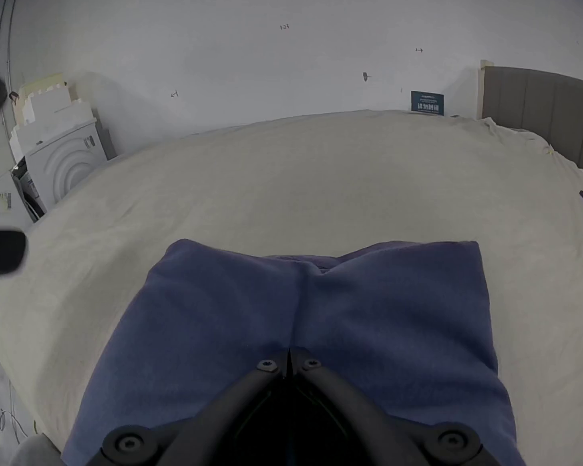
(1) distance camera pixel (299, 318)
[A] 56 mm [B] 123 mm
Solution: [B] 123 mm
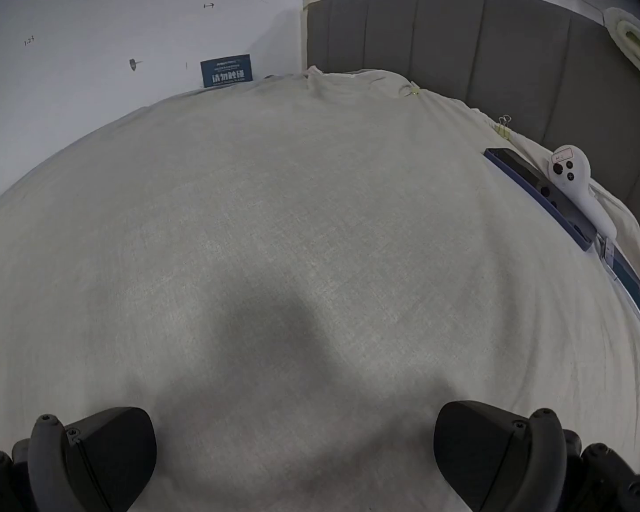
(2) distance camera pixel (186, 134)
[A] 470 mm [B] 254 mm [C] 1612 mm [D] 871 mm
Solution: [B] 254 mm
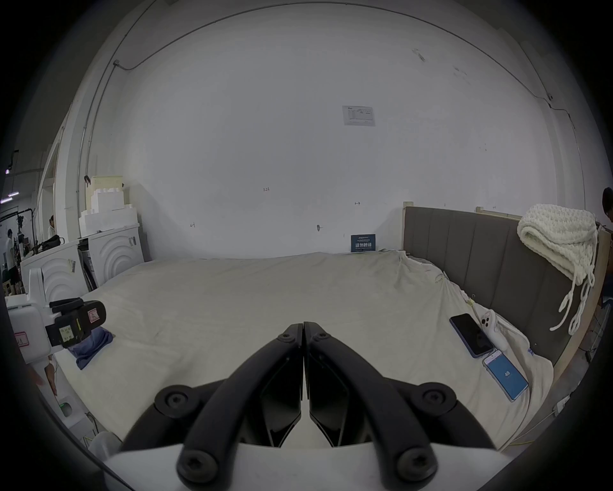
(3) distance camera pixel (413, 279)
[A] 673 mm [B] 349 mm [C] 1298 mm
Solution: [A] 673 mm
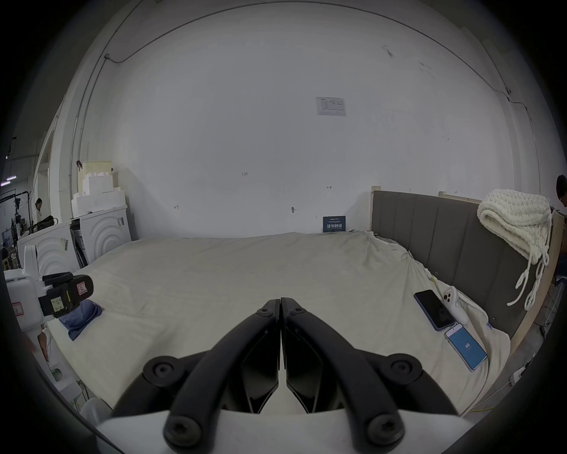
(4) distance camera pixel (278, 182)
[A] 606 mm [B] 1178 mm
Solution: [B] 1178 mm
